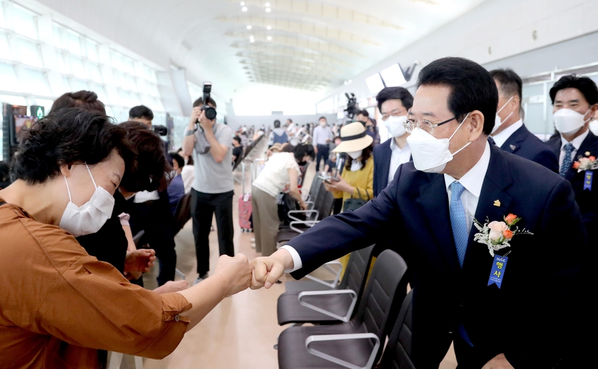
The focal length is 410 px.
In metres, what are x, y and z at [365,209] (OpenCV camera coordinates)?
(0.27, 0.10, 1.66)

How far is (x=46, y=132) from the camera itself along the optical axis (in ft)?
4.02

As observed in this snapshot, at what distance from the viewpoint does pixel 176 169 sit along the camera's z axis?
189 inches

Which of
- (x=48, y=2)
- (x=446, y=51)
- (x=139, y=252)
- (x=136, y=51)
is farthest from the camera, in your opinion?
(x=136, y=51)

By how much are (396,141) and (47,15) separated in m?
7.88

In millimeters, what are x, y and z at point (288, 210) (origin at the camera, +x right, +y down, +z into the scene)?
(-141, 340, 5309)

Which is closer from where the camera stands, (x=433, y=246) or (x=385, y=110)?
(x=433, y=246)

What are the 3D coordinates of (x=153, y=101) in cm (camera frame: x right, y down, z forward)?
(-592, -336, 1650)

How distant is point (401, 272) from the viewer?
189cm

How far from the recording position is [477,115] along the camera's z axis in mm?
1331

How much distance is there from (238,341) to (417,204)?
2251 millimetres

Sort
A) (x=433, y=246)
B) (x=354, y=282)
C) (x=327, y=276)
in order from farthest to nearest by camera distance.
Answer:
(x=327, y=276), (x=354, y=282), (x=433, y=246)

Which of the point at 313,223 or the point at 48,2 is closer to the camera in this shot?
the point at 313,223

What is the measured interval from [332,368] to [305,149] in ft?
12.1

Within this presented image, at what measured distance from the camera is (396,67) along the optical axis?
10.5 m

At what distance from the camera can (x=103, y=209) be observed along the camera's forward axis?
1.36 metres

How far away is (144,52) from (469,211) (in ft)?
48.0

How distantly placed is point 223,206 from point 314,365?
2.18 metres

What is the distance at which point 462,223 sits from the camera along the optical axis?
140cm

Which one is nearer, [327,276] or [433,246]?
[433,246]

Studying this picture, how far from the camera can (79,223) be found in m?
1.29

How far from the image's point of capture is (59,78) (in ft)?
26.3

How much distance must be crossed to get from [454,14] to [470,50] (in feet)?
7.67
